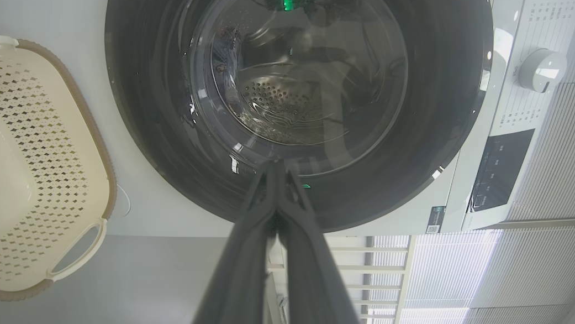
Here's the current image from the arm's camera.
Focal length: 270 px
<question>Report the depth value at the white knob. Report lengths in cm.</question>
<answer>approximately 33.7cm</answer>
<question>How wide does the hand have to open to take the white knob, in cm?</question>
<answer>approximately 5.2cm</answer>
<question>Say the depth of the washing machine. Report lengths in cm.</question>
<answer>approximately 36.7cm</answer>
